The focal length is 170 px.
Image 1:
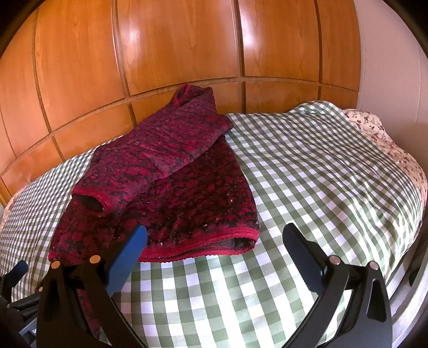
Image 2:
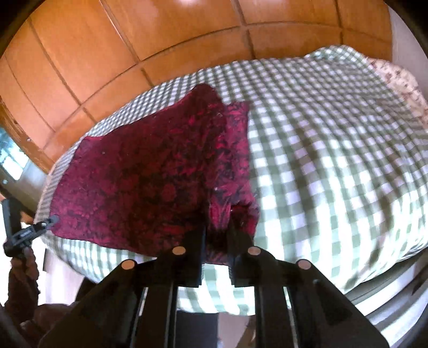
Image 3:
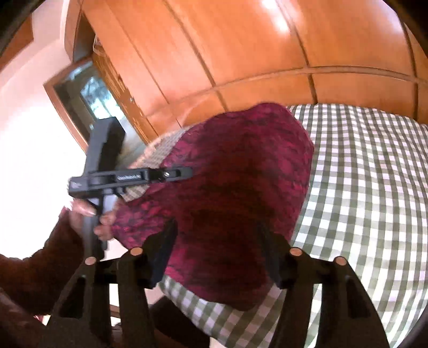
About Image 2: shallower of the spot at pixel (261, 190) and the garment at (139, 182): the spot at pixel (261, 190)
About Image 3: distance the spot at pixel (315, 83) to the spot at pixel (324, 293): 53.8 centimetres
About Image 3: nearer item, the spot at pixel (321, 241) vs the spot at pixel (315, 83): the spot at pixel (321, 241)
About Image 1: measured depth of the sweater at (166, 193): 24.3 centimetres
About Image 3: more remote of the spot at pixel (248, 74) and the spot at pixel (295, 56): the spot at pixel (248, 74)
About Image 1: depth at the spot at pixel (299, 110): 52.5 centimetres
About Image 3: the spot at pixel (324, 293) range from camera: 5.8 centimetres
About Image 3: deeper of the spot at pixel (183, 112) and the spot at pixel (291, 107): the spot at pixel (183, 112)
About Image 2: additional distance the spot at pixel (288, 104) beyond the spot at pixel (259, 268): 20.3 centimetres
